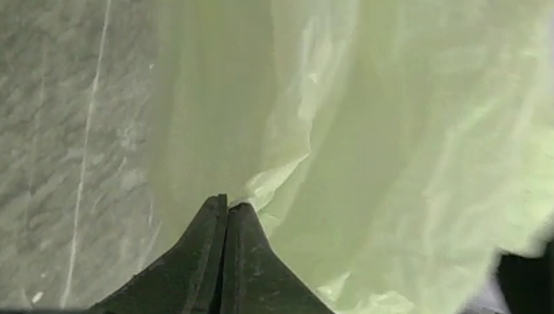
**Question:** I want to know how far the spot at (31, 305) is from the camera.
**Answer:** around 379 millimetres

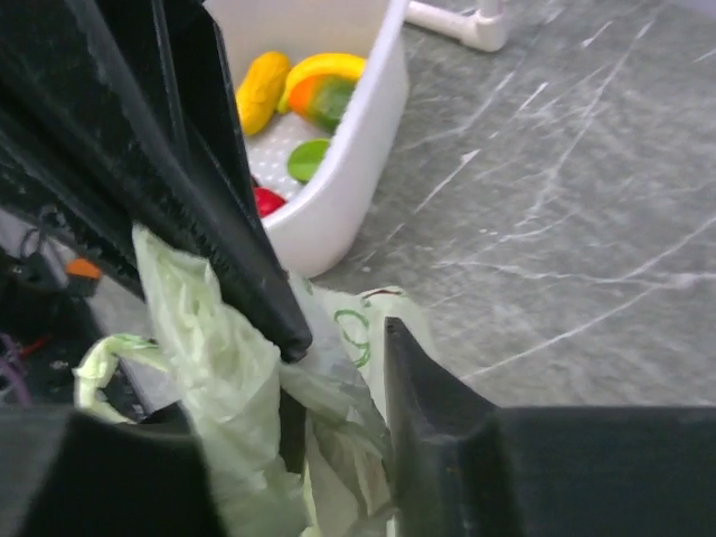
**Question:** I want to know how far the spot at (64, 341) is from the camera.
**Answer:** around 551 millimetres

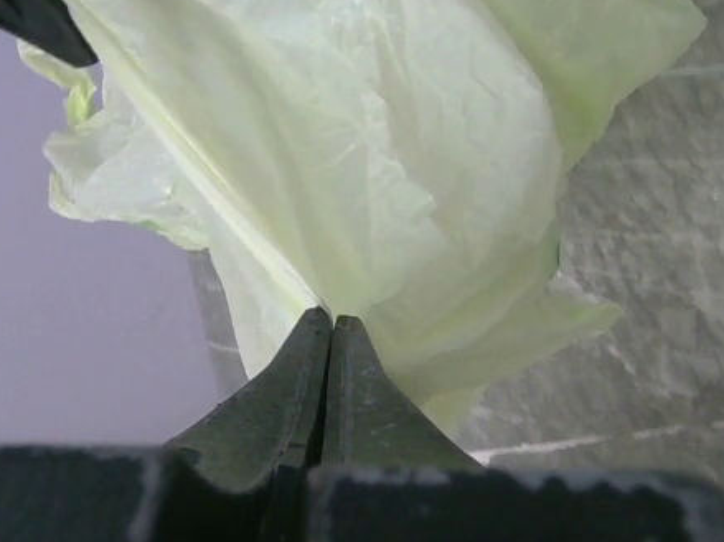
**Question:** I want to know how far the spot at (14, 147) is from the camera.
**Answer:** around 592 millimetres

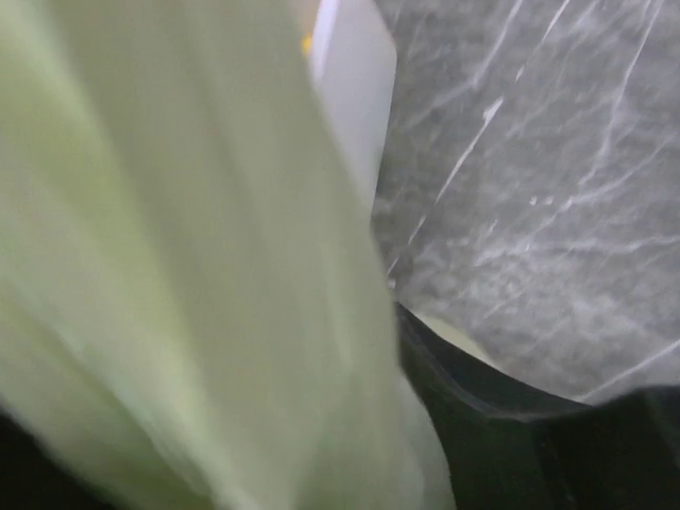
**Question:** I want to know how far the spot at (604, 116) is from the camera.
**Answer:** around 333 millimetres

